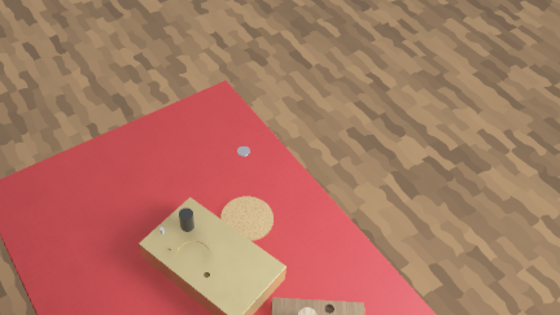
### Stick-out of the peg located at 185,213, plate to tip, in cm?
3

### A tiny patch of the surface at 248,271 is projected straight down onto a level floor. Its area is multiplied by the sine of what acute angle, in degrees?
90

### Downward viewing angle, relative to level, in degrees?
50

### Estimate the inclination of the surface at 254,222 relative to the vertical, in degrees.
90

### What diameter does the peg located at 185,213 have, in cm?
2

